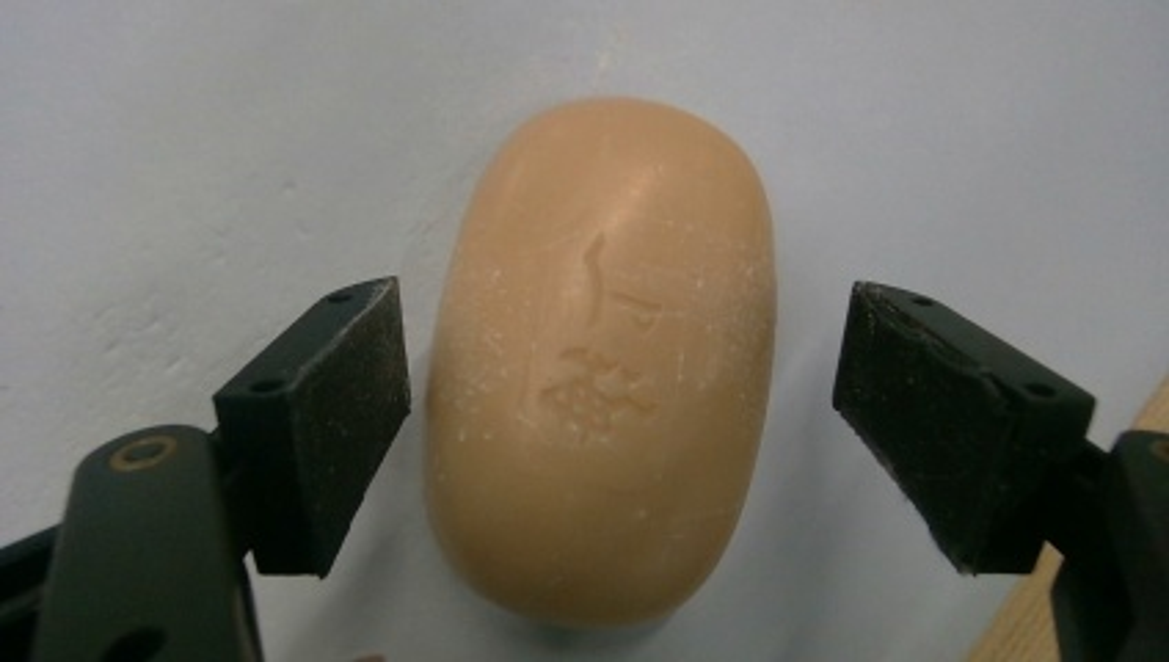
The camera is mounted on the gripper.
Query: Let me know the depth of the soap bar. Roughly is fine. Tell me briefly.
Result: Around 0.10 meters.
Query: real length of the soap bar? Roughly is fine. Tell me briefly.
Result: Approximately 0.09 meters.
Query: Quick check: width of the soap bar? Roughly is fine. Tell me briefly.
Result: Looks like 0.05 meters.
